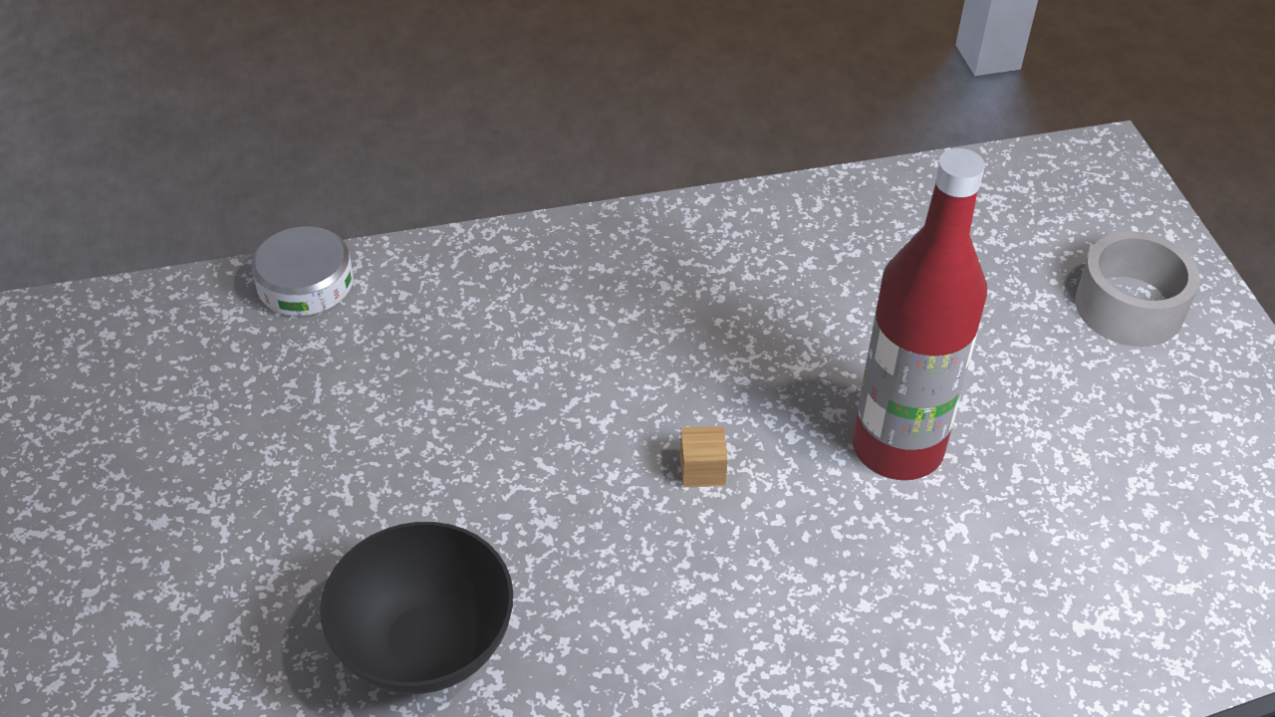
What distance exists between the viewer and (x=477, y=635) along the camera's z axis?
108.5 cm

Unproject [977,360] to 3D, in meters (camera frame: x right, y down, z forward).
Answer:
(0.292, 0.002, 1.277)

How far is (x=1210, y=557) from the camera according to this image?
3.758 feet

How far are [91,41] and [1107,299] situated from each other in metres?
2.186

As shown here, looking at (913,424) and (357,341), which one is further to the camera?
(357,341)

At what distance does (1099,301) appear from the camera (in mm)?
1279

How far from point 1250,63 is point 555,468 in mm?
2123

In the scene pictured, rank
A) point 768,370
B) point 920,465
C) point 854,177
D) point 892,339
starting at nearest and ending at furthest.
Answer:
point 892,339 < point 920,465 < point 768,370 < point 854,177

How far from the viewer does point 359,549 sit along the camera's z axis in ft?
3.549

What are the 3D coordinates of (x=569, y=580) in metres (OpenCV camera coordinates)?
(-0.052, 0.168, 1.127)

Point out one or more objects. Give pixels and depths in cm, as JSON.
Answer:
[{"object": "can", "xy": [302, 271], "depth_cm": 129.3}, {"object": "bowl", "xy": [417, 606], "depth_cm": 110.5}]

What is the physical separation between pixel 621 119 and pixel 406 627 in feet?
5.621

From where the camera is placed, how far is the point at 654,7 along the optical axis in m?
2.909

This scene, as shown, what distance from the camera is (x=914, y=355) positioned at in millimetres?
1082

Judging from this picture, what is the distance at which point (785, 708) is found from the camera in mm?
1057

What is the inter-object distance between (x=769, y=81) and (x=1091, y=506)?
170.8 centimetres

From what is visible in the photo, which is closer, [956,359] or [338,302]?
[956,359]

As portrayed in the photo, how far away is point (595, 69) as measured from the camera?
2.778 m
